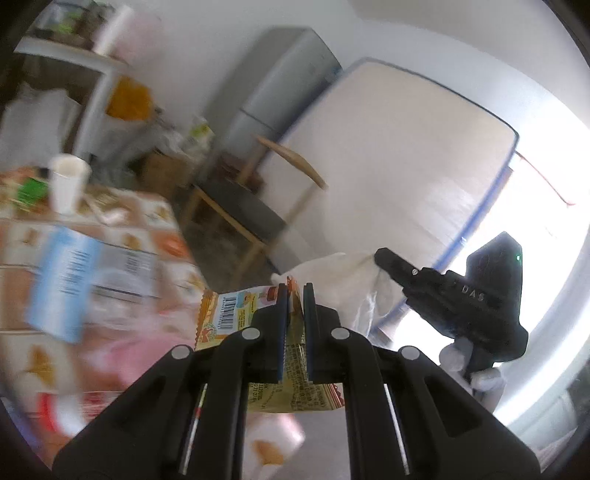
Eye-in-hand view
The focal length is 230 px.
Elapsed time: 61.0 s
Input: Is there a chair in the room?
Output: Yes, there is.
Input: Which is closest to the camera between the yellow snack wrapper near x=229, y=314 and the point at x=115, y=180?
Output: The yellow snack wrapper near x=229, y=314.
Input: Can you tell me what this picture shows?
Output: A black gripper holds a colorful packet beside a cluttered patterned tabletop, with a wooden chair, a tall grey cabinet and another black gripper device in the background.
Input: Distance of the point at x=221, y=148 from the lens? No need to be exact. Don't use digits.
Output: One hundred fifty-nine centimetres.
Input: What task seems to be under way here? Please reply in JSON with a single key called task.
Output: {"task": "picking up or moving a packet with the gripper near a cluttered table"}
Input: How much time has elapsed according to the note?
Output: 61.0 s
